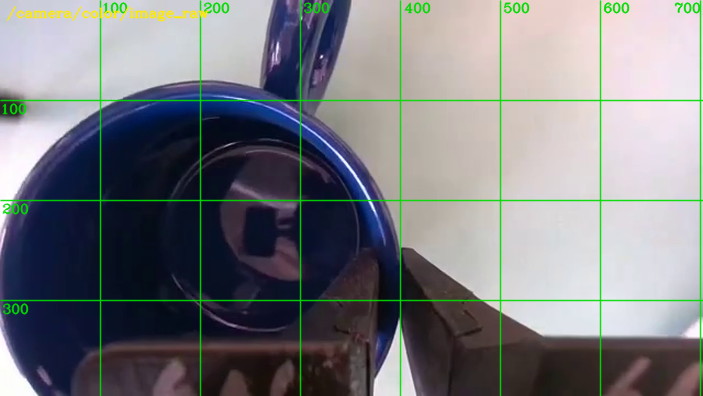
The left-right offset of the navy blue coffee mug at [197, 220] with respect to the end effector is 6.9 cm to the left.
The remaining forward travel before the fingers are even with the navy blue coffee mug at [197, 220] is 2.6 cm.
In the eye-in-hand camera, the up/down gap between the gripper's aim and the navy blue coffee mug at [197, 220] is 0.3 cm up.
